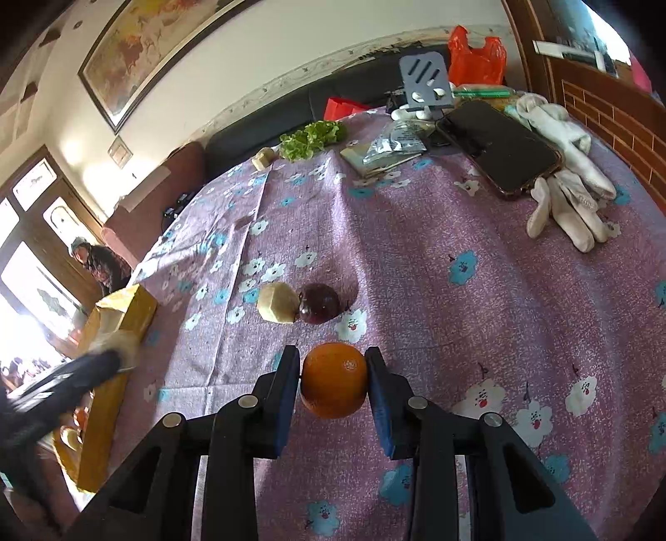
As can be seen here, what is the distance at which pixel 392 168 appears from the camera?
26.6cm

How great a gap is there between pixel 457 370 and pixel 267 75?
1.776m

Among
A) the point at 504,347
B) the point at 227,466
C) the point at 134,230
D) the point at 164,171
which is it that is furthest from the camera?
the point at 164,171

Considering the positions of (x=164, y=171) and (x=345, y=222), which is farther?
(x=164, y=171)

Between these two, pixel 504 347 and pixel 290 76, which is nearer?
pixel 504 347

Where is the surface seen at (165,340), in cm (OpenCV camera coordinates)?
(-19.2, 6.2, 25.1)

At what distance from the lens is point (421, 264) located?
0.167 metres

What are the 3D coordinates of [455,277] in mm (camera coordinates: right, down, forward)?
(79, -6, 146)

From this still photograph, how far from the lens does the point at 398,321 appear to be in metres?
0.143

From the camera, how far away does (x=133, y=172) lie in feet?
5.813

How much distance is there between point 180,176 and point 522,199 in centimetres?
181.9

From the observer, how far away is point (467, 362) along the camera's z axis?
0.113 metres

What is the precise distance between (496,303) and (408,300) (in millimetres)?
53

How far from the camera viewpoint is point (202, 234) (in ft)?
1.323

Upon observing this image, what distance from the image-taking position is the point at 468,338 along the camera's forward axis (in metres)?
0.120

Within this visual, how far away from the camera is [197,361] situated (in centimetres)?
20.5

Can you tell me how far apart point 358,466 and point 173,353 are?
0.718 feet

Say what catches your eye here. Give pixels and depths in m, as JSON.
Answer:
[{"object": "orange", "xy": [334, 378], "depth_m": 0.100}]
